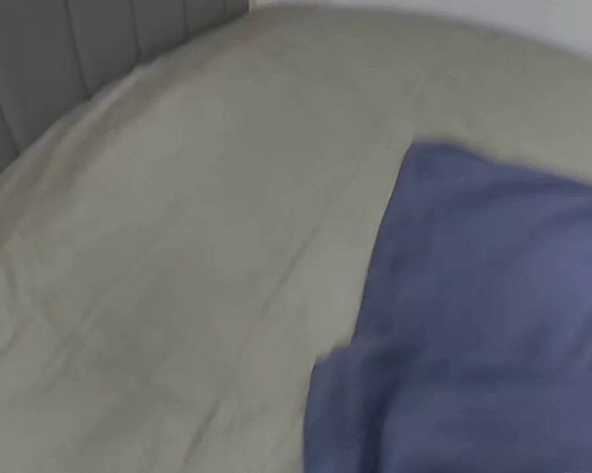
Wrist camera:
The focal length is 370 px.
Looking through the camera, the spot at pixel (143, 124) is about 46.0 centimetres away.
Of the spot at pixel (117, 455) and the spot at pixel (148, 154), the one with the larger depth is the spot at pixel (148, 154).
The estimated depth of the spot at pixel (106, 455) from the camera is 17.5 centimetres.
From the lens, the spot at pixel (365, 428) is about 16.8 centimetres away.
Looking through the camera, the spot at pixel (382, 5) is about 93.0 centimetres away.
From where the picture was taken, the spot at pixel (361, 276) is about 24.1 centimetres away.
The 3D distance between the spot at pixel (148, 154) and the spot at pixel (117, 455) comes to 31.0 centimetres.
